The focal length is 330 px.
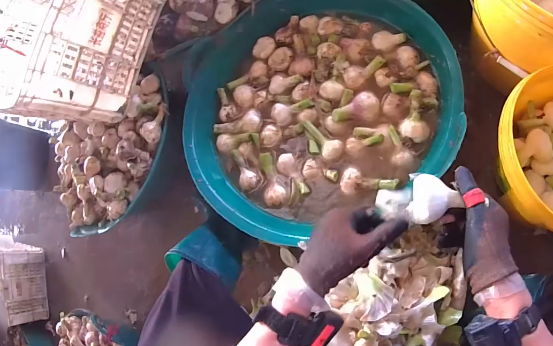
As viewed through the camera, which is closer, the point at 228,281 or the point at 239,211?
the point at 228,281

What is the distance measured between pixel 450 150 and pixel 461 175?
168mm

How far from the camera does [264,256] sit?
0.753 meters

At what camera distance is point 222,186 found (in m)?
0.672

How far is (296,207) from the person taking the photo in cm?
62.1

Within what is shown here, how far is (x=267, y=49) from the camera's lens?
712 millimetres

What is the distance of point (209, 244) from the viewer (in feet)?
2.038

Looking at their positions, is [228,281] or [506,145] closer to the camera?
[506,145]

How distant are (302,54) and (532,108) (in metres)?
0.465

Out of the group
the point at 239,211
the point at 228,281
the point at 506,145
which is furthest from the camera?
the point at 239,211

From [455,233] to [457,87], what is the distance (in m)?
0.281

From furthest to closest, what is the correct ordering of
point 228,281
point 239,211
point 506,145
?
point 239,211 → point 228,281 → point 506,145

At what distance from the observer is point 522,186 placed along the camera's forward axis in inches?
13.57

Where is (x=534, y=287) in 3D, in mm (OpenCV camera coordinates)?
(374, 156, 352)

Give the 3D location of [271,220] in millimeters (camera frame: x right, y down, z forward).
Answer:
(-9, 87, 613)

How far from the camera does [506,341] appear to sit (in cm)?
23.7

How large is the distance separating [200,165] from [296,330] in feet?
1.476

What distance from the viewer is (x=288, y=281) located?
34.7cm

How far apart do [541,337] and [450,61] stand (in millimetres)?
463

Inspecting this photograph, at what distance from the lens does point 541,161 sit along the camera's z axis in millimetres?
428

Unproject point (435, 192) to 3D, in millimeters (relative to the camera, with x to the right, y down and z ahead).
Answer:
(173, 17, 333)

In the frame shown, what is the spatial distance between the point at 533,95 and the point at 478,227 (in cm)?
30.8
